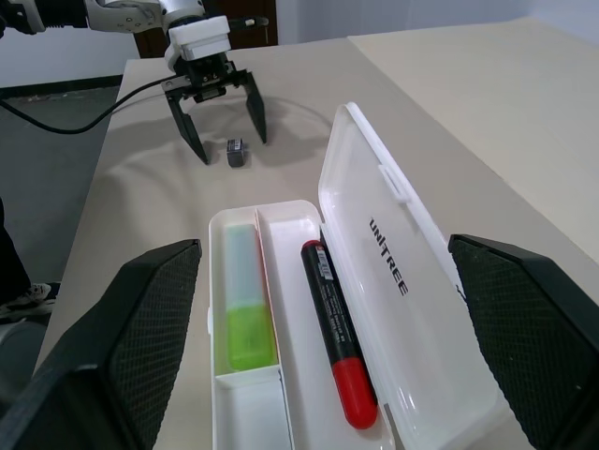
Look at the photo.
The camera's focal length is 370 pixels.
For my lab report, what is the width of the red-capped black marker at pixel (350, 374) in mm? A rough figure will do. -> 18mm or so.
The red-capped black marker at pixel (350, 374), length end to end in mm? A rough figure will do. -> It comes to about 122mm.
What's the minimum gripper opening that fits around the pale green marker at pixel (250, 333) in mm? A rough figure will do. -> 26mm, roughly.
